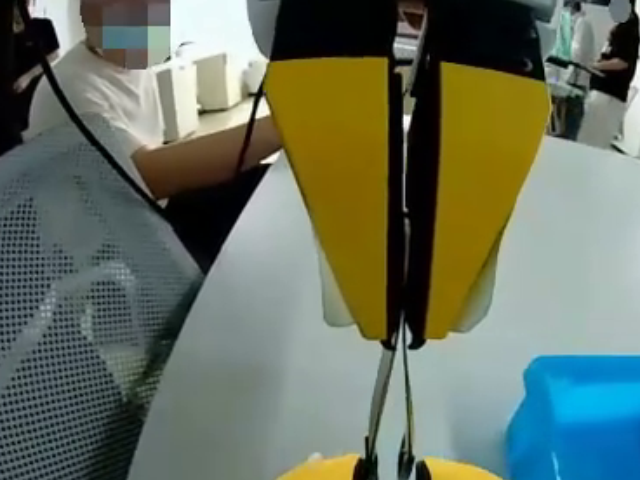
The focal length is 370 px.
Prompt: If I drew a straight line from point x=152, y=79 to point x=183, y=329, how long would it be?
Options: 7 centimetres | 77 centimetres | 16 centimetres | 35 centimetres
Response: 77 centimetres

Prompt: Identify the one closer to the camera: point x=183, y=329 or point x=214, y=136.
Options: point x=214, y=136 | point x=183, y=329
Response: point x=183, y=329

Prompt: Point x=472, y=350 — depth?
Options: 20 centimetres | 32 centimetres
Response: 20 centimetres

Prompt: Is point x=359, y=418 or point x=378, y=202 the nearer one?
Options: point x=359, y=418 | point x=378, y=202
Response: point x=378, y=202

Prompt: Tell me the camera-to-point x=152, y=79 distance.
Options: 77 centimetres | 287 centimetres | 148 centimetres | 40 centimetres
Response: 77 centimetres

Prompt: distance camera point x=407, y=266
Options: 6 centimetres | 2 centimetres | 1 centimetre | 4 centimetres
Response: 6 centimetres

